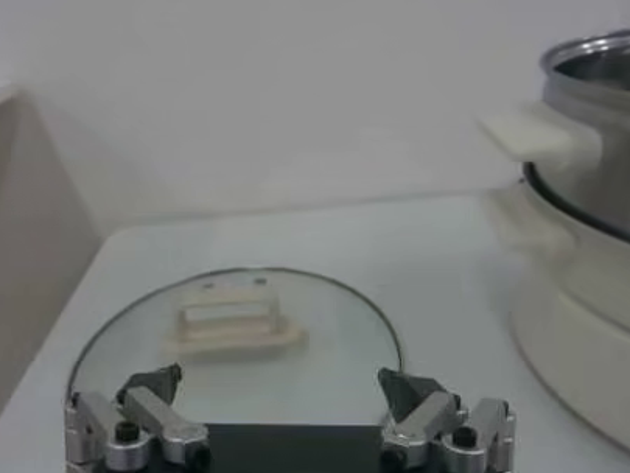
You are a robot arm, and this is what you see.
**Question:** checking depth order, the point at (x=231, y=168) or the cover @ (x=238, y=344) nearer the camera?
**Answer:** cover @ (x=238, y=344)

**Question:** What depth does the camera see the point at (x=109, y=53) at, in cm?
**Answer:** 58.5

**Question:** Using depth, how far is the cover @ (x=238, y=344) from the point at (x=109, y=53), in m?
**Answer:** 0.397

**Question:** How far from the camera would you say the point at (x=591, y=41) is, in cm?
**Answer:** 40.0

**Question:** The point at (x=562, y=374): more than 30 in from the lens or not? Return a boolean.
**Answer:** false

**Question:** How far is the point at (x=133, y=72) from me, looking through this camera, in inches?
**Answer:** 23.4

